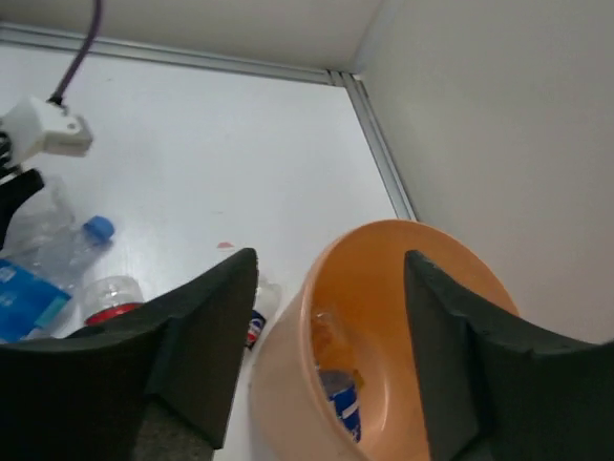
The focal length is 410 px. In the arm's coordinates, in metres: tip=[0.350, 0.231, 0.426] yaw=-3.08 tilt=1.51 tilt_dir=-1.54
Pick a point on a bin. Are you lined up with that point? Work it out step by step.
Bin: at (274, 388)
Spot straight below the gripper: (182, 422)
Offset right in the image ≈ 0.063 m
Offset up in the image ≈ 0.015 m
Image right, in the arm's axes = (cos(yaw), sin(yaw)) = (cos(-3.08), sin(-3.08)) = (-0.998, -0.062)
Image up, in the arm's axes = (-sin(yaw), cos(yaw)) = (0.062, -0.998)
Move = offset right × image right + offset up × image up = 0.063 × (-0.998, -0.062) + 0.015 × (0.062, -0.998) = (-0.062, -0.019) m
Goal = tip + move = (0.350, 0.231) + (-0.062, -0.019) = (0.288, 0.212) m
Distance to move = √((-0.062)² + (-0.019)²) = 0.065 m
Lined up (within 0.02 m)? 0.065 ≥ 0.02, so no
